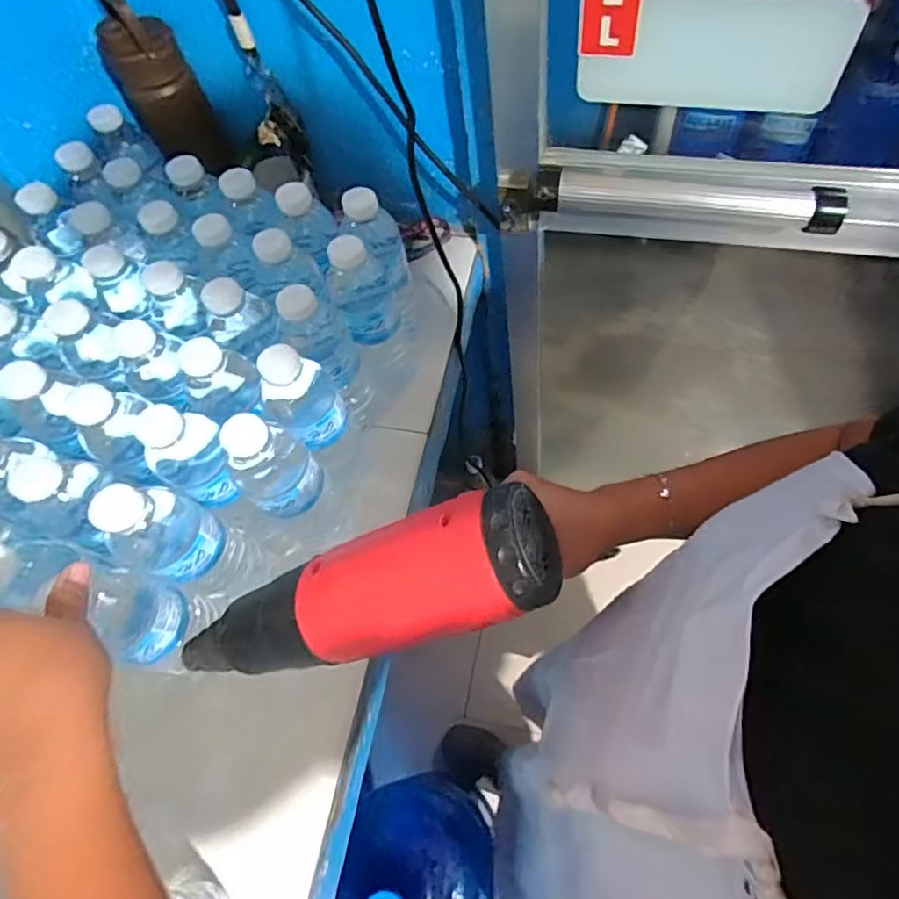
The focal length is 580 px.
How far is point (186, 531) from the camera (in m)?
0.441
